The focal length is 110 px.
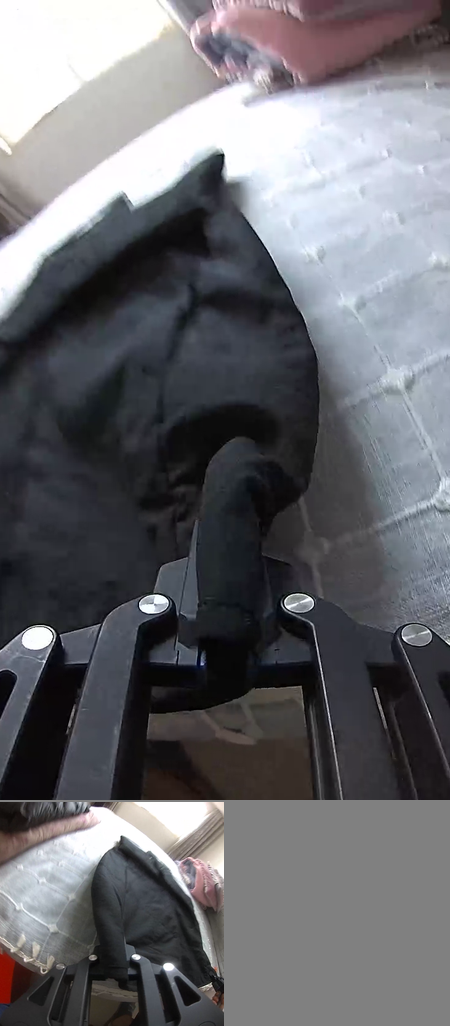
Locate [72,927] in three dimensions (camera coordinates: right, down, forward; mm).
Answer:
(-67, 23, 172)

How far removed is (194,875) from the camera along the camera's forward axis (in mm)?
925

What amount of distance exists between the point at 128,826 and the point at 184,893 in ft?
3.605

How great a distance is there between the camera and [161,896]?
0.372 meters

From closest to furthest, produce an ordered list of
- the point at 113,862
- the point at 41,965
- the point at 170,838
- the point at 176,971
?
the point at 176,971 < the point at 41,965 < the point at 113,862 < the point at 170,838

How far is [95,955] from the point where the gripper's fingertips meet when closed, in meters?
0.048

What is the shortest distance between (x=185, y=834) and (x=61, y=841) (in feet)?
8.610

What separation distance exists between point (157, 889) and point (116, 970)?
1.233ft

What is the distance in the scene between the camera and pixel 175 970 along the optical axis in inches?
2.37

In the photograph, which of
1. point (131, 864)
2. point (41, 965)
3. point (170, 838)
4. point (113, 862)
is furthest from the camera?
point (170, 838)

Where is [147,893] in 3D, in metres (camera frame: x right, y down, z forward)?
(0.114, -0.068, 0.331)

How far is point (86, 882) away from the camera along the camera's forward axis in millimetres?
236

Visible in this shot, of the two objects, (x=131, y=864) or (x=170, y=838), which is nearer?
(x=131, y=864)

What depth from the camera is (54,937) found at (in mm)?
148

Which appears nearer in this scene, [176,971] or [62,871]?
[176,971]

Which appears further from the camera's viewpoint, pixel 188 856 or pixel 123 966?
pixel 188 856

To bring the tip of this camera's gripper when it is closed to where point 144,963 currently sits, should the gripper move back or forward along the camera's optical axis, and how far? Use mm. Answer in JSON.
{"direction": "back", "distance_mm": 57}

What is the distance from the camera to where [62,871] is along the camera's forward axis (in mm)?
211

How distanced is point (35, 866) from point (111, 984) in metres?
0.276

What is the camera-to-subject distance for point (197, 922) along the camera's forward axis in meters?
0.481

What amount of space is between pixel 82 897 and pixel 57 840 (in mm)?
227

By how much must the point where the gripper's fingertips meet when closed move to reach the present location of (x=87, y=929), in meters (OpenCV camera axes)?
(-0.046, -0.004, 0.054)

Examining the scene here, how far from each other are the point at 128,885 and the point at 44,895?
219 millimetres

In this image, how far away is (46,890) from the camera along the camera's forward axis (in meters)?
0.171

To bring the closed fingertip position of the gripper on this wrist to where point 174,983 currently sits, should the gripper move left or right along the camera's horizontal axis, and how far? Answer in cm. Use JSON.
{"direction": "right", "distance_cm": 3.8}

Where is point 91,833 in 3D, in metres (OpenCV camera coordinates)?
(-0.096, -0.360, 0.377)

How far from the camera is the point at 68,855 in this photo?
243 mm
